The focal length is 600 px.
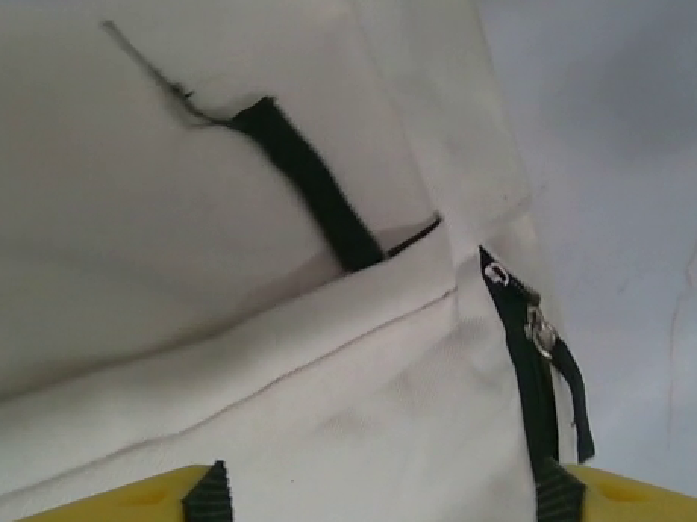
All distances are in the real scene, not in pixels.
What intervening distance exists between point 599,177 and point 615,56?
0.198 feet

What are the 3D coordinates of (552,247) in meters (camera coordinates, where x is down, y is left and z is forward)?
(-0.006, -0.091, 0.261)

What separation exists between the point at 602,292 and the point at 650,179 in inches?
2.47

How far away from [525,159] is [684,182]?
93 millimetres

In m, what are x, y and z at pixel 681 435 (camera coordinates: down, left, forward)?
(0.084, -0.160, 0.276)

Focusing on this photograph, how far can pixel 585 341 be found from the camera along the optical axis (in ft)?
0.863

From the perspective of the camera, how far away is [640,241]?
10.88 inches

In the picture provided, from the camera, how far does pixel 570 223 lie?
265mm

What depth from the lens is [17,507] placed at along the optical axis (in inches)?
4.88

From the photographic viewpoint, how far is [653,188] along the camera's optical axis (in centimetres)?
28.1

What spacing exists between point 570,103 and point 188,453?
0.729 feet

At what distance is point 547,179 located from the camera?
262 mm

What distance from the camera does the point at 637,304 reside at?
0.897 feet

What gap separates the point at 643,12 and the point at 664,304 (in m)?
0.143

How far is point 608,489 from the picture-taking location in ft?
0.256

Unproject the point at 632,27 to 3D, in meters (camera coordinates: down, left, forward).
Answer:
(-0.113, -0.138, 0.282)

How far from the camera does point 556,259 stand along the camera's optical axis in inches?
10.28
